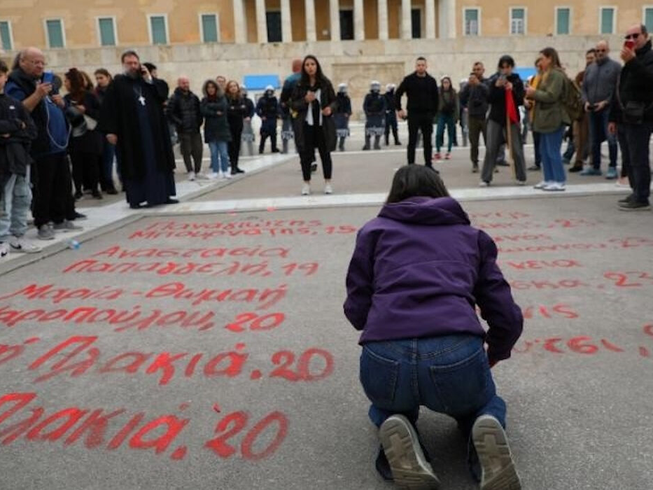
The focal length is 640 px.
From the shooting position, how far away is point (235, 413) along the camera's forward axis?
113 inches

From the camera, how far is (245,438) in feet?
8.78

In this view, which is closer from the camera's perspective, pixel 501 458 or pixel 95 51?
pixel 501 458

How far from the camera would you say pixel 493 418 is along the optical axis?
2151 mm

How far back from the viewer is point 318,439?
2.64 metres

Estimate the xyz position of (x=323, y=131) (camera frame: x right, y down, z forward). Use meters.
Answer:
(-0.05, -1.65, 9.38)

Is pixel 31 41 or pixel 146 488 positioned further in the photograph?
pixel 31 41

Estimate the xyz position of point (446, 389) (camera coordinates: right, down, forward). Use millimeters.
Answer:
(421, 505, 2224)

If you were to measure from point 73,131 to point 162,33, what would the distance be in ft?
166

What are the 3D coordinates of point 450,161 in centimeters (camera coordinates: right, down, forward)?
(277, -187, 1422)

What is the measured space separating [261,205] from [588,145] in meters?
6.14

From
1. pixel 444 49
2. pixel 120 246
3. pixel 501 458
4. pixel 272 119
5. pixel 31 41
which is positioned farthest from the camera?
pixel 31 41

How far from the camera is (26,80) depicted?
6.84 metres

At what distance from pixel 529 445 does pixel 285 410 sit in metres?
1.06

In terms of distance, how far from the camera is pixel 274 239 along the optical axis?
6690mm

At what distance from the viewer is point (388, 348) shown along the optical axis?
227 cm

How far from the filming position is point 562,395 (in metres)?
2.90

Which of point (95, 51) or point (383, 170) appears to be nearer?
point (383, 170)

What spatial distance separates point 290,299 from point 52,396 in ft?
5.96

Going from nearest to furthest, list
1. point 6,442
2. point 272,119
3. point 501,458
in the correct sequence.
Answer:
point 501,458, point 6,442, point 272,119

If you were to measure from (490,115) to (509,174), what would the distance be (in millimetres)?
1916

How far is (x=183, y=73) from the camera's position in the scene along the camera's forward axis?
43.5 metres

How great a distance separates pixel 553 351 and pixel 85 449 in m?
2.35
